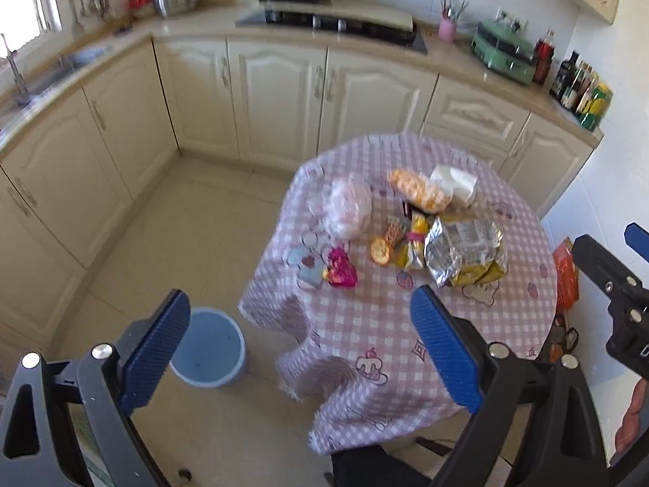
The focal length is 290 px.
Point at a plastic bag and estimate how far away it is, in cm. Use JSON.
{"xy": [347, 207], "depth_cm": 44.5}
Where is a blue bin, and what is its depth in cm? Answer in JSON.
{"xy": [209, 357], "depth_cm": 89.1}
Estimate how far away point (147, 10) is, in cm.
120.8
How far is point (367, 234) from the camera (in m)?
0.460
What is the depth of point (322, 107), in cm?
109.7
